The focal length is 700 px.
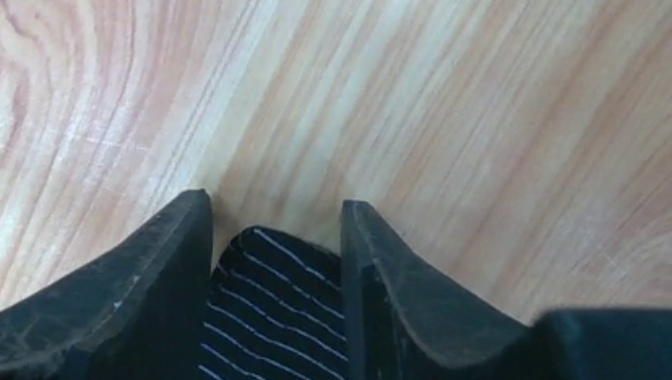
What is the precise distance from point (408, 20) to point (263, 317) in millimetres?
71

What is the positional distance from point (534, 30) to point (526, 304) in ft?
0.199

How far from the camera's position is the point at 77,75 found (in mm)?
144

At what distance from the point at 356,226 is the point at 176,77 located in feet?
0.171

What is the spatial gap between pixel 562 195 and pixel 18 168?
119mm

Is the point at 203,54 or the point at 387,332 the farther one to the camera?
the point at 203,54

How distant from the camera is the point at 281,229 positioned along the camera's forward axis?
0.154 metres

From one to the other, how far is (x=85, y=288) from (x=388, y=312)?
4.0 centimetres

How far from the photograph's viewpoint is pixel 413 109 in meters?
0.149

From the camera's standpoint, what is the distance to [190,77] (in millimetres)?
146

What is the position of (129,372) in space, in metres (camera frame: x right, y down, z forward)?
(-0.026, 0.023, 0.089)

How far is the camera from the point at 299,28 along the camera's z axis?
144mm

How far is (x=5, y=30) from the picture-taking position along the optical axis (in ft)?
0.464

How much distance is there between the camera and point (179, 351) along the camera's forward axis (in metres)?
0.124

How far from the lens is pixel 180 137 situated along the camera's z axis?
0.148m

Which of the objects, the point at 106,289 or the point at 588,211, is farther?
the point at 588,211

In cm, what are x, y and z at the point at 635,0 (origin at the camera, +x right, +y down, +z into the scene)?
(6.3, -4.0, 14.6)

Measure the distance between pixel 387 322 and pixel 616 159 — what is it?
92mm

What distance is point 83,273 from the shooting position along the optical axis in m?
0.099

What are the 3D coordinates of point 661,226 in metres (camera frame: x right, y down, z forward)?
(0.071, 0.008, 0.157)

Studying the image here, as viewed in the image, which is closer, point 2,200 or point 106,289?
point 106,289
